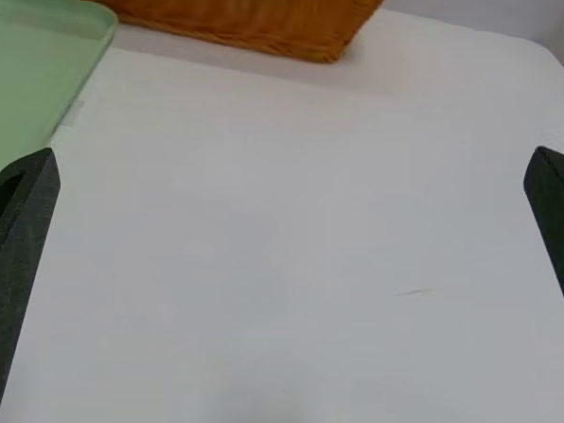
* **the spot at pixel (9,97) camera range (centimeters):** 36
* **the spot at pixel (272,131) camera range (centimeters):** 39
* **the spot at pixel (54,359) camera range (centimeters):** 23
